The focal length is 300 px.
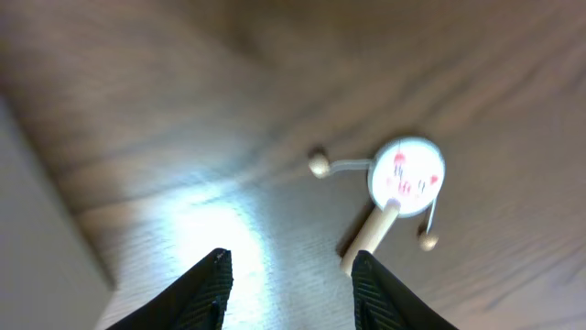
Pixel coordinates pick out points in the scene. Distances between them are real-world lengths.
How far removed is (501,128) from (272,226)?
0.564 feet

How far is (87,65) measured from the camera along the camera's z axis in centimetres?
15.8

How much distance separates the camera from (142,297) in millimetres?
209

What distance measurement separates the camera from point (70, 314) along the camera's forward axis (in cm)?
20.6

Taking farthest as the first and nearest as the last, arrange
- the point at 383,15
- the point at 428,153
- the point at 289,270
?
the point at 289,270 → the point at 428,153 → the point at 383,15

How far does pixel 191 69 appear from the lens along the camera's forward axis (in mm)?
166

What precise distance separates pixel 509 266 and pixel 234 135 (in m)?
0.25

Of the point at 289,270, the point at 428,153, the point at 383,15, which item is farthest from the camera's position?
the point at 289,270

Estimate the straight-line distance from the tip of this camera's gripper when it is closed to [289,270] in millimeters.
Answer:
131

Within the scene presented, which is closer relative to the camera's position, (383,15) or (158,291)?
(383,15)

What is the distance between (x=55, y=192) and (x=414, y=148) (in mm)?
222

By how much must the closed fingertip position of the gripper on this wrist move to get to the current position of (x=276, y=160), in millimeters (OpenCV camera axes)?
(-9, -37, 95)

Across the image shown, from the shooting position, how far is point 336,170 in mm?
197

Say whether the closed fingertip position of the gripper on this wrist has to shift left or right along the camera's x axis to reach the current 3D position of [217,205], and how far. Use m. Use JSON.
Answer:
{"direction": "left", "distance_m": 0.047}

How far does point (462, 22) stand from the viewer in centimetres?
17.7

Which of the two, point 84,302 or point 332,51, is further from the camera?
point 84,302

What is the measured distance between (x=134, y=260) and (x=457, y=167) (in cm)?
23.2

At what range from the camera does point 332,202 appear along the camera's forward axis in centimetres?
20.4

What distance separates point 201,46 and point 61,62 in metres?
0.07

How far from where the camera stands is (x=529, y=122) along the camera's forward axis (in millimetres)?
205

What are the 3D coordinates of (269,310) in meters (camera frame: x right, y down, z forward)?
(-0.016, 0.113, 0.228)

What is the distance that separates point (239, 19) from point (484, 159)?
0.618 ft

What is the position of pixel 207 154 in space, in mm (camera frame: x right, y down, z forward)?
(-51, -6, 182)

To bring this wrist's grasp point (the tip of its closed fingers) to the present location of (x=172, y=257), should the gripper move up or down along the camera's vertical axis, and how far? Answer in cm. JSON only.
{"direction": "down", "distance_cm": 2.9}

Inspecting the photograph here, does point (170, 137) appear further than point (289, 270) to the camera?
No

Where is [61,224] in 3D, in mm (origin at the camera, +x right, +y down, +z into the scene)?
(-143, 38, 184)

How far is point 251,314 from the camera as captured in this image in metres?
0.23
